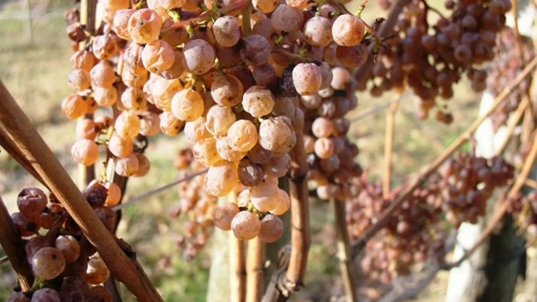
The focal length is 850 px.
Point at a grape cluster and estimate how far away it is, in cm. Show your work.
Location: (424, 213)
Edges: (361, 263), (508, 163)
Span in the image = sqrt((508 - 361)^2 + (263 - 163)^2) = 178 px
True span: about 15.0 cm
Distance = focal length * true span / span in the image = 850 * 15.0 / 178 = 71.6 cm
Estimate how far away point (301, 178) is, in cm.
41.1
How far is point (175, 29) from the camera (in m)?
0.338
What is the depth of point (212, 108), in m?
0.348
